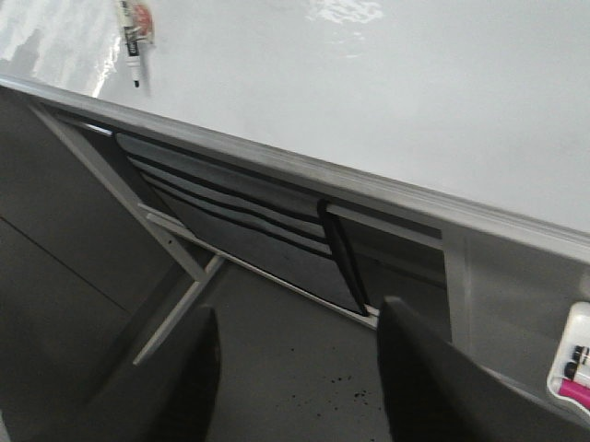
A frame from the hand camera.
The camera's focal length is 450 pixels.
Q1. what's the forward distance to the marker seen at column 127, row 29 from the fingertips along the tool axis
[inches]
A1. 15 inches from the fingertips.

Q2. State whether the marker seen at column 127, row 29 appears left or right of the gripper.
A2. I'm going with left.

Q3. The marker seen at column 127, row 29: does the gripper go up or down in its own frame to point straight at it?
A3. Move the gripper up.

